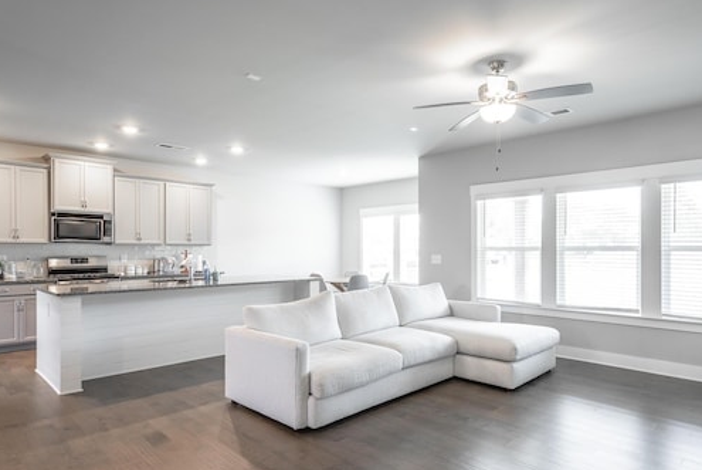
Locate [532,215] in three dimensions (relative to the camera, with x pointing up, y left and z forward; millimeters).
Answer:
(252, -2341, 5738)

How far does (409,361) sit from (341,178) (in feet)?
18.1

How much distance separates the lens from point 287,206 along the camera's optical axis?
923 centimetres

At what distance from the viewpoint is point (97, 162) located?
252 inches

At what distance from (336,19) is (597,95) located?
2.75 meters

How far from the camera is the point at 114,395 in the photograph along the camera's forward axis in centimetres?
394

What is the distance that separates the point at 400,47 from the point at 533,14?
0.89 metres

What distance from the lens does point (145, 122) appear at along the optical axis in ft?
16.8

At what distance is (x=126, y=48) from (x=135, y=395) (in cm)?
284

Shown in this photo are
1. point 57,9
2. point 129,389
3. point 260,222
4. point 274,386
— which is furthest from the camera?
point 260,222

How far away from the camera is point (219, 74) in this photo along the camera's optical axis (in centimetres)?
374

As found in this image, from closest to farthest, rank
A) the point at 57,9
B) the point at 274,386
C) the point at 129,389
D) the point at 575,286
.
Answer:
the point at 57,9 < the point at 274,386 < the point at 129,389 < the point at 575,286

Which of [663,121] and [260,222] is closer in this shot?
[663,121]

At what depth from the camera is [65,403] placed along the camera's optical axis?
12.2ft

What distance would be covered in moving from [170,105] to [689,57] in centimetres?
449

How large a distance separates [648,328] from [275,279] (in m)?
4.20

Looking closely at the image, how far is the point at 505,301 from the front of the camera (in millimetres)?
5914

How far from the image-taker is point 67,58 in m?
3.41

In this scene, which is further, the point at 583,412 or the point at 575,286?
the point at 575,286

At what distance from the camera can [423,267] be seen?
22.5 ft

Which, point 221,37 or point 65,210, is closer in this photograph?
point 221,37

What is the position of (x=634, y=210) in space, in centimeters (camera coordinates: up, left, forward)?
(26, -312, 489)

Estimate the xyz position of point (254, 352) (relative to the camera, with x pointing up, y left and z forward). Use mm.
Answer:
(-922, 751, 3485)
